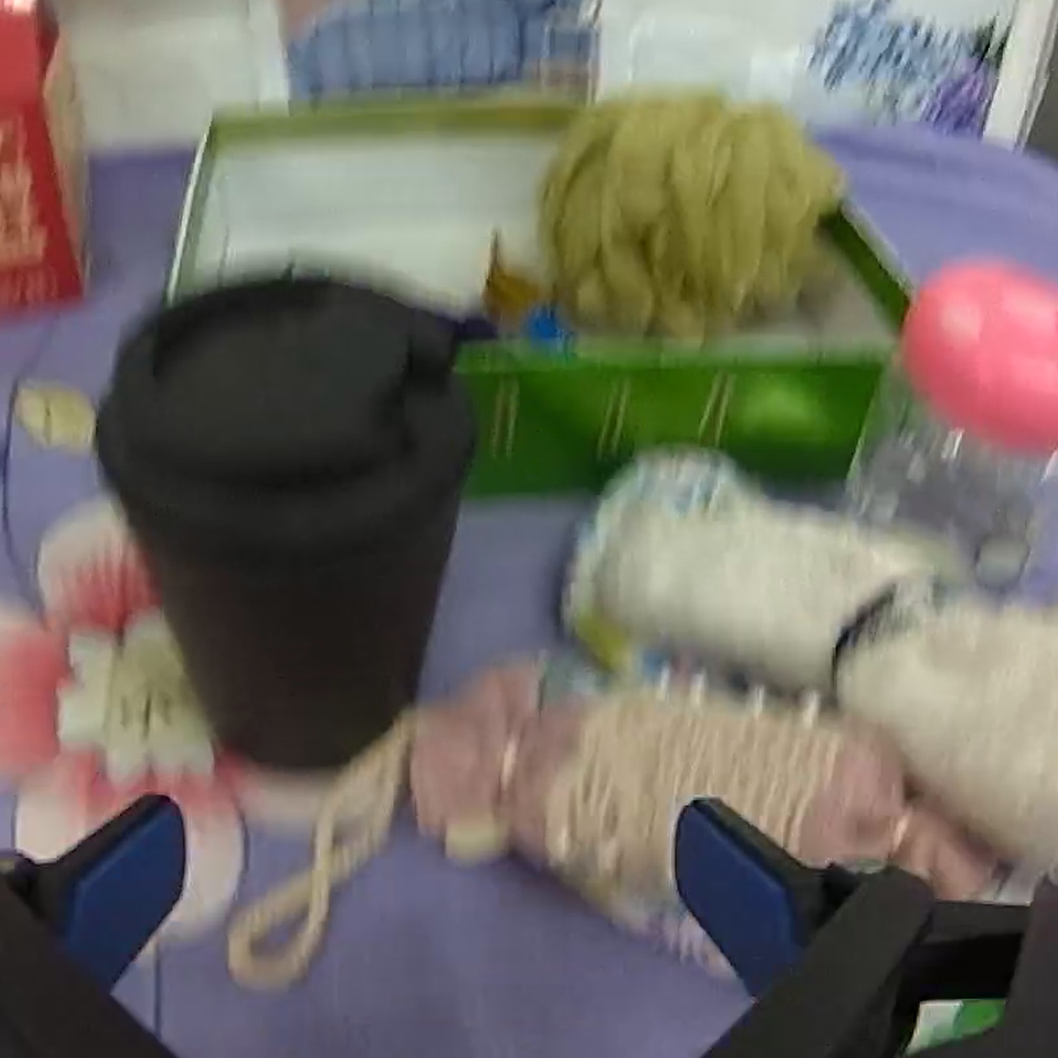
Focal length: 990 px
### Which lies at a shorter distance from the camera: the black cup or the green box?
black cup

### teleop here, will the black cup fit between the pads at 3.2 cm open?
no

